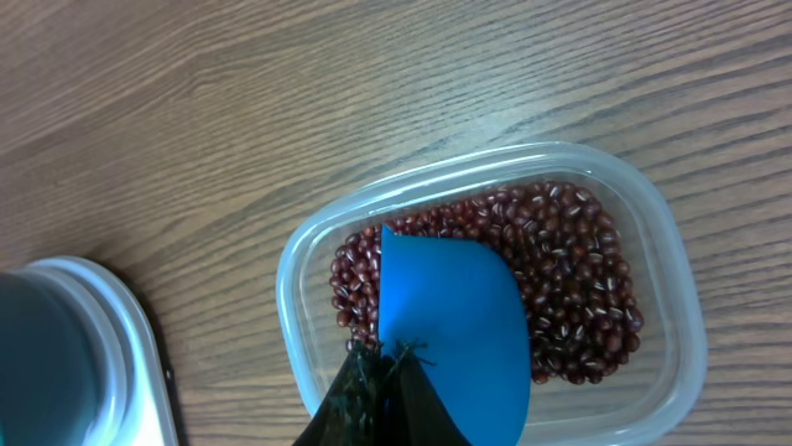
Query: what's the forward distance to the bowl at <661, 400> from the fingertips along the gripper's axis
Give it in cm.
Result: 3.0 cm
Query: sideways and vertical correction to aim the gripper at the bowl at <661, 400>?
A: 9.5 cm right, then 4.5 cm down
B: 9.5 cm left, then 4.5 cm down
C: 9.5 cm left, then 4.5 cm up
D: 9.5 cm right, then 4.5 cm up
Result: A
